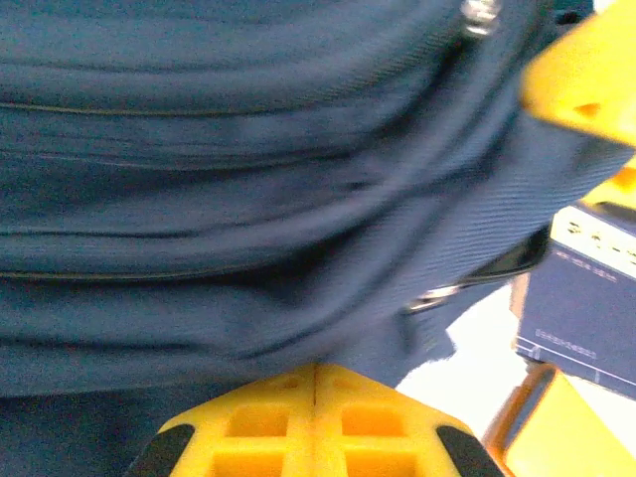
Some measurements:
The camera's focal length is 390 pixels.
Q: Tell me if the point at <97, 380> is nearer to the camera than 2 in. (yes/no)
A: No
Q: The point at <529, 427> vs the point at <272, 432>, which is nearer the lens? Answer in a sentence.
A: Of the point at <529, 427> and the point at <272, 432>, the one in front from the camera's view is the point at <272, 432>.
Q: Need depth of the point at <239, 414> from the camera. (in inches) Answer in a sentence.
A: From the viewpoint of this photo, the point at <239, 414> is 2.8 in away.
Q: Determine the distance from the point at <299, 410> to the point at <239, 414>. (in inches) Answer in a sentence.
A: Going straight from the point at <299, 410> to the point at <239, 414> covers 0.4 in.
